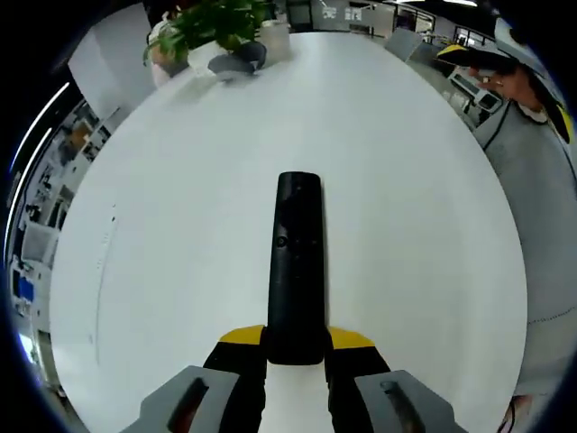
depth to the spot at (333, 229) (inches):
6.3
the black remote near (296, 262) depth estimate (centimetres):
12.8
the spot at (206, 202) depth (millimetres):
185
